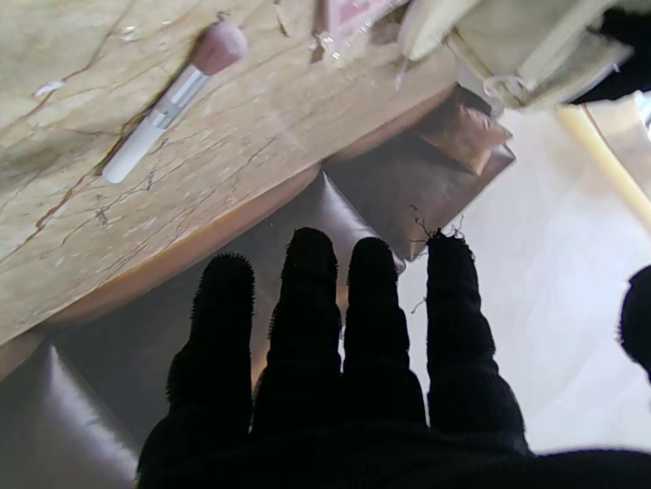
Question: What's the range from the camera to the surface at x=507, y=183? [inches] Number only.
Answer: 28.1

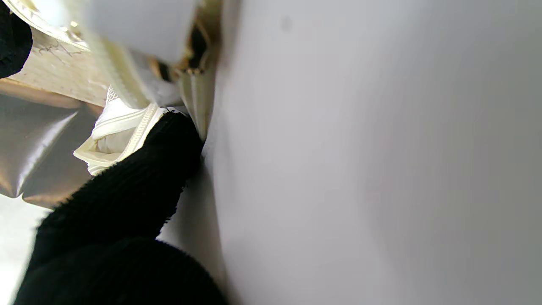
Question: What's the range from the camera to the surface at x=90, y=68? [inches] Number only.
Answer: 12.7

